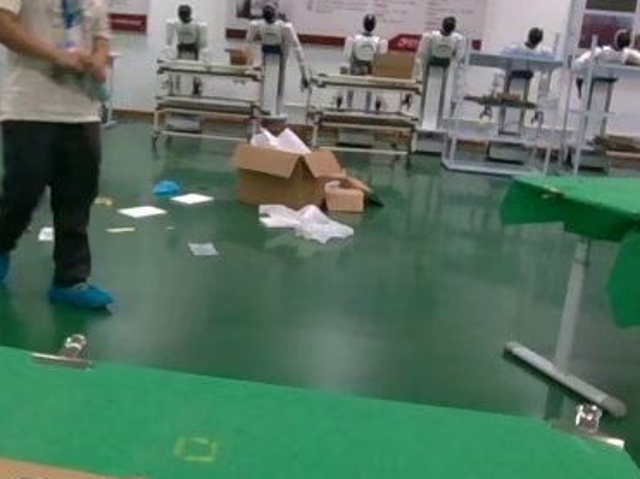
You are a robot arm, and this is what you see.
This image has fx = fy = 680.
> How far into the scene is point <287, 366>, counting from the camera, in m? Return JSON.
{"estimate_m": 2.57}
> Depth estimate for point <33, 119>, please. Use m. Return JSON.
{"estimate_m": 2.30}
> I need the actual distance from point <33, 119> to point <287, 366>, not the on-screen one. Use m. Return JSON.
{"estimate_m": 1.30}
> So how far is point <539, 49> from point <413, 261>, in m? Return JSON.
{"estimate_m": 3.58}
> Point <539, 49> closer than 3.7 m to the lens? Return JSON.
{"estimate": false}
